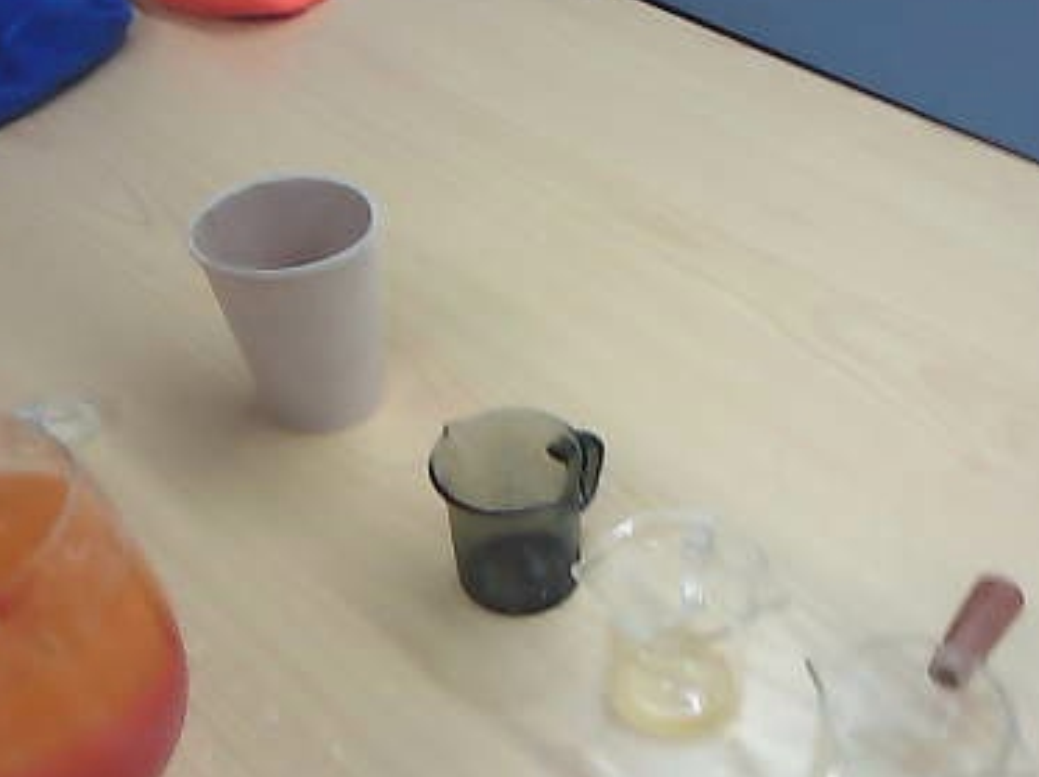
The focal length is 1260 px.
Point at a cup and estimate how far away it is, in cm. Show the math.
Position in the image: (316, 363)
Edges: (280, 176), (294, 426)
Size in the image = sqrt((294 - 280)^2 + (426 - 176)^2) = 250 px
True size: about 10.7 cm
Distance = focal length * true size / size in the image = 1260 * 10.7 / 250 = 53.9 cm
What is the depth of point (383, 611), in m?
0.497
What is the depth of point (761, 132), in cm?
74.8
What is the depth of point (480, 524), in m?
0.453
